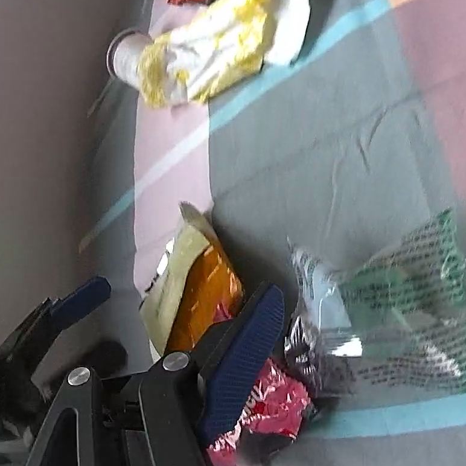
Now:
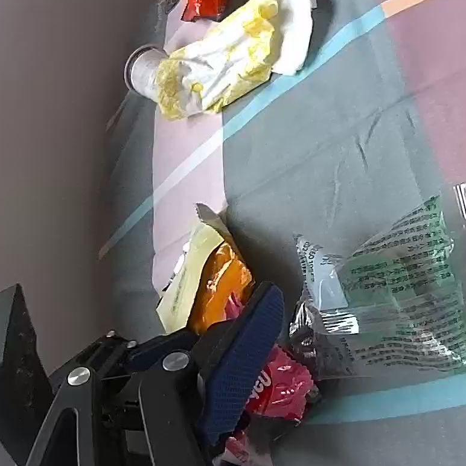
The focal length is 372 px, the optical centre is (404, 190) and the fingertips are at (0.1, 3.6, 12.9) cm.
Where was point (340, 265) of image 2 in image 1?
[343, 281]
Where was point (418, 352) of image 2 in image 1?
[425, 373]
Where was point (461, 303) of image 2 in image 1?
out of view
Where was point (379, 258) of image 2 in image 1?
[388, 277]
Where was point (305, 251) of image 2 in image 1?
[302, 263]
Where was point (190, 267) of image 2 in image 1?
[174, 271]
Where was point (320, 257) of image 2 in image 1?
[320, 272]
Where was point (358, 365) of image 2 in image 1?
[360, 385]
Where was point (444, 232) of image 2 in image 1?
[457, 249]
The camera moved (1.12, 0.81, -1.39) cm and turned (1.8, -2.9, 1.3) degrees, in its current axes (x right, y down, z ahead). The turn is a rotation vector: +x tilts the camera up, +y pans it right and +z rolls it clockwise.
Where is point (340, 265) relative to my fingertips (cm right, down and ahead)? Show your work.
In image 1: (343, 281)
Lens distortion: small
With the camera's turn undone = (343, 281) rotated by (-1.8, 2.9, -1.3) degrees = (364, 294)
Parallax in y = 294 - 265 = 29 px
Pixels from centre = 294 - 190 = 104 px
Depth = (focal length * move down - pixels from centre * move ahead) / parallax = (372 * 0.81 - 104 * (-1.39)) / 29 = (301.32 - (-144.56)) / 29 = 445.88 / 29 = 15.4 cm
Right of the camera = (x - centre x) * depth / focal length = (340 - 404) * 15.4 / 372 = -2.6 cm
Down from the camera = (y - centre y) * depth / focal length = (265 - 190) * 15.4 / 372 = 3.1 cm
From the fingertips = (right, down, depth) - fingertips = (-2.6, 3.1, 15.4) - (0.1, 3.6, 12.9) = (-2.7, -0.5, 2.5) cm
Between the fingers? no
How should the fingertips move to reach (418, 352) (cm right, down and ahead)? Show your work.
In image 1: (425, 373)
Lens distortion: too large to triangulate
Depth: about 14.5 cm
Right of the camera: about 0.6 cm
Down from the camera: about 6.8 cm
From the fingertips = (right, down, depth) - fingertips = (0.6, 6.8, 14.5) - (0.1, 3.6, 12.9) = (0.5, 3.2, 1.6) cm
Between the fingers? no
